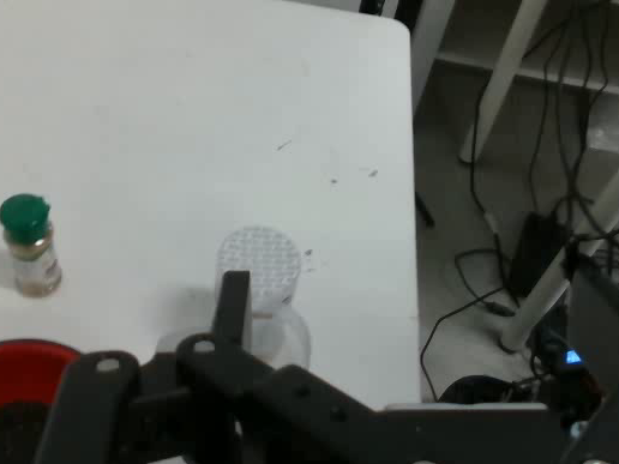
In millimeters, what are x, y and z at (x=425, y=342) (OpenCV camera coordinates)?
(208, 199, 1320)

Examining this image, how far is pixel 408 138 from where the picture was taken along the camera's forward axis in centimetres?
82.5

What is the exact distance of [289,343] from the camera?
448mm

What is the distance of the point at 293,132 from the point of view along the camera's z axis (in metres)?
0.804

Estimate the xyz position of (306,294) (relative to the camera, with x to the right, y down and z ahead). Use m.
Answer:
(-0.003, 0.058, 0.676)

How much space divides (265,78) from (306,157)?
0.431 feet

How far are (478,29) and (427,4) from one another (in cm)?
20.8

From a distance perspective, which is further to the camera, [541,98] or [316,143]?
[541,98]

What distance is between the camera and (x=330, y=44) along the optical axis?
2.971 ft

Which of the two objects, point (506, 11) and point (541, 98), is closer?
point (506, 11)

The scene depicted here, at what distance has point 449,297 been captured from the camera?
138.5 centimetres

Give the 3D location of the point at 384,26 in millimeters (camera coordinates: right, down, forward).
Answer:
(98, -269, 945)

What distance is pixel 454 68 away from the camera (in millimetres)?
1796

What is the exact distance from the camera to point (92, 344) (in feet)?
2.014

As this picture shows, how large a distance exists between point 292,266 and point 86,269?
0.219 meters

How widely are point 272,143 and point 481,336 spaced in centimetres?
71.8

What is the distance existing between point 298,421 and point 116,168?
660 millimetres

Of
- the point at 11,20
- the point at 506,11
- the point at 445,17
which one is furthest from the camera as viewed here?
the point at 506,11

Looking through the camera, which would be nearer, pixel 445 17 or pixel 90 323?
pixel 90 323

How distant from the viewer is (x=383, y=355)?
64.9cm

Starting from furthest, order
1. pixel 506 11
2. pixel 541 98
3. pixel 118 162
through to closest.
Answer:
pixel 541 98
pixel 506 11
pixel 118 162

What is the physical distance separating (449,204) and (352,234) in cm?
83.8

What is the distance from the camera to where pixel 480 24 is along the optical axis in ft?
5.073
